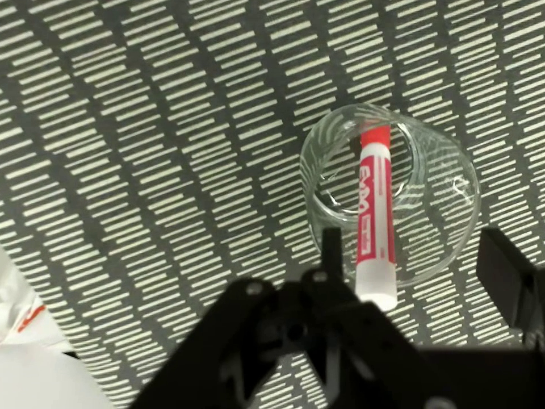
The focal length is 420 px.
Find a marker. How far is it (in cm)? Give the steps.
Pixel: (376, 209)
Edge pixels: (358, 219), (392, 217)
Span in the image = √((392 − 358)² + (219 − 217)²) = 34 px
Physical span ≈ 1.7 cm
Distance = focal length × physical span / span in the image = 420 × 1.7 / 34 = 21.0 cm
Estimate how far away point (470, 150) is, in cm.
27.9
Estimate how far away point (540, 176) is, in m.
0.293
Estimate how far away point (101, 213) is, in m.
0.255
